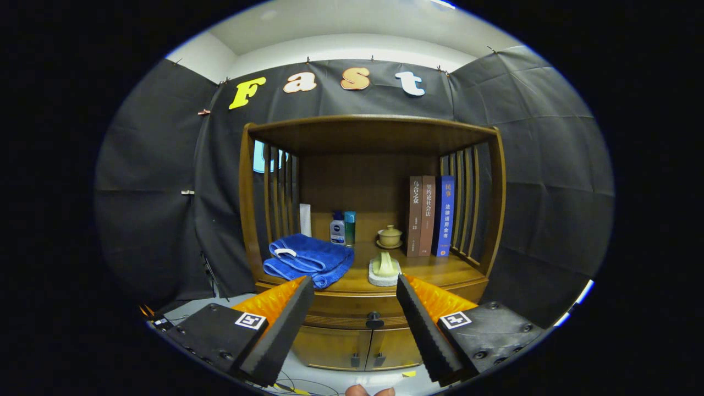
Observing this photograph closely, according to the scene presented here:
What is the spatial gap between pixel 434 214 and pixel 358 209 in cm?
27.8

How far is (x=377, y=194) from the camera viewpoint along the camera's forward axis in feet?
2.132

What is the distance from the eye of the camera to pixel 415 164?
0.636 metres

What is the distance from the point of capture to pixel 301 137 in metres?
0.387

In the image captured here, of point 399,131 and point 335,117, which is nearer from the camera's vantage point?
point 335,117

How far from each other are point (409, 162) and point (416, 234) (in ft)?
1.028

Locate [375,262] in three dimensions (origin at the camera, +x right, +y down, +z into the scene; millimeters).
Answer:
(47, 155, 409)

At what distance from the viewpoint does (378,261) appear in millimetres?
399

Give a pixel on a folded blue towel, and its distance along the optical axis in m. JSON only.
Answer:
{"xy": [308, 259], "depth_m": 0.377}

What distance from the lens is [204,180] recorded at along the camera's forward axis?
2.959ft

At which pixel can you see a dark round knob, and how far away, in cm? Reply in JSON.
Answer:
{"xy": [374, 319], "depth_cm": 29.6}

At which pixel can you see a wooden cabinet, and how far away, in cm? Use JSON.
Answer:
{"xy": [484, 181], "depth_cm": 80.5}

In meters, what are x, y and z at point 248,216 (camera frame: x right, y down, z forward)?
(-0.221, 0.027, 0.324)

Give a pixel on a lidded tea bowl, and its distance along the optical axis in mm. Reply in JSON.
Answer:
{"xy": [390, 236], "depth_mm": 563}

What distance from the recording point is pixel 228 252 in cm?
100.6

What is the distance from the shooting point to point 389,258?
375 millimetres

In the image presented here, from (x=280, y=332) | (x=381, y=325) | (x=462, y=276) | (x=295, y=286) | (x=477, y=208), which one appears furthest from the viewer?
(x=477, y=208)

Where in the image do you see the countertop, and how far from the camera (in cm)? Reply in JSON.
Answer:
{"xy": [434, 269], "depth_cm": 40.3}

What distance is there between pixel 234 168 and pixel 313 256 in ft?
3.249

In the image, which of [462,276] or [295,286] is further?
[462,276]

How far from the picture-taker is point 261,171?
0.924 metres

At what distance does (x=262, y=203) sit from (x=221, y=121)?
2.740ft
